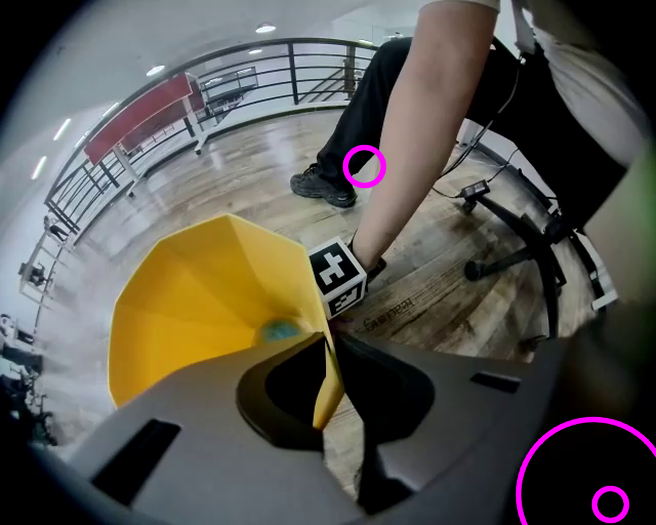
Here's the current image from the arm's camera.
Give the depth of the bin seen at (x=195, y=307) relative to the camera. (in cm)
16.0
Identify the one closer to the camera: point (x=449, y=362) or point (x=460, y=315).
point (x=449, y=362)
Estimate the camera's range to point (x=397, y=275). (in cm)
40.6
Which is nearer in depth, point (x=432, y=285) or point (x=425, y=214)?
point (x=432, y=285)
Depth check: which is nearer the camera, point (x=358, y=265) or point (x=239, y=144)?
point (x=358, y=265)
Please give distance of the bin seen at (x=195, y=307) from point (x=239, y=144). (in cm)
147.2
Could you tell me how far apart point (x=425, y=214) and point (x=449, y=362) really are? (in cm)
62.1
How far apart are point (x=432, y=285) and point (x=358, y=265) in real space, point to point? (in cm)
31.9
